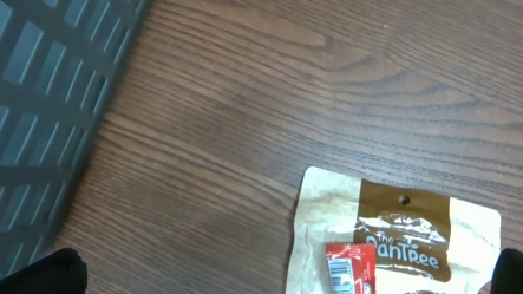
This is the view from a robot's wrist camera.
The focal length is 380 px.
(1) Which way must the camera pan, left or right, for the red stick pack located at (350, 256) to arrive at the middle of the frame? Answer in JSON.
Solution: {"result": "right"}
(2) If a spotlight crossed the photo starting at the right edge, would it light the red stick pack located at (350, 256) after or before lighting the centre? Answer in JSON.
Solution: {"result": "before"}
